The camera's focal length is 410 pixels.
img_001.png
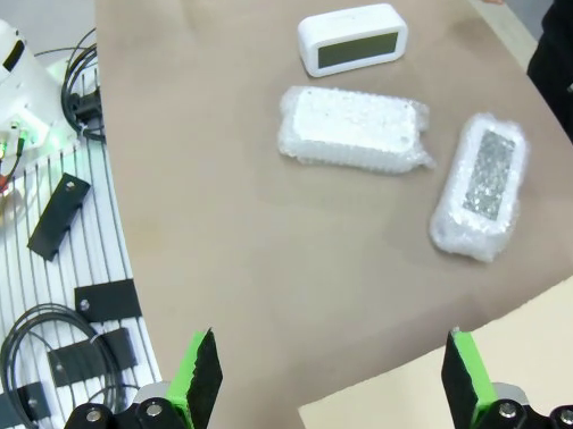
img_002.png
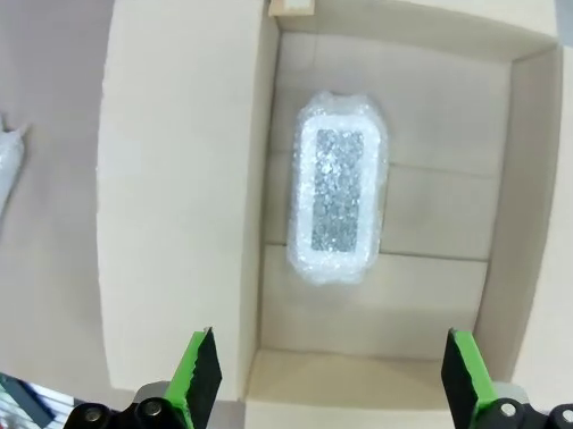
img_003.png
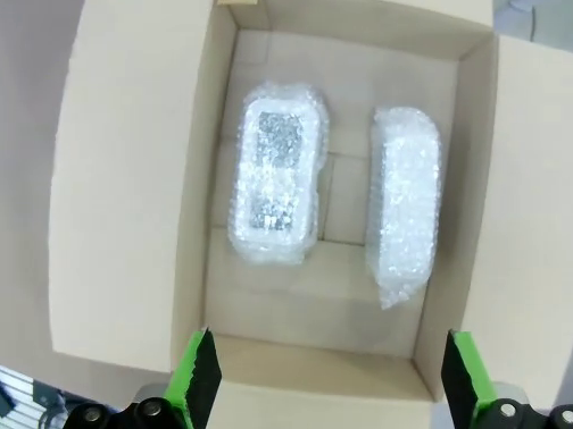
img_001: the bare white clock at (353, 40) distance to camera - 473 millimetres
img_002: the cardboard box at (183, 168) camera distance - 306 millimetres
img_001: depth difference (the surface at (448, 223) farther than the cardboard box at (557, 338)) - 123 millimetres
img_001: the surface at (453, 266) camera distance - 430 millimetres
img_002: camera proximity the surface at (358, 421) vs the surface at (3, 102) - the surface at (358, 421)
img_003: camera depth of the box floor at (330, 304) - 443 millimetres
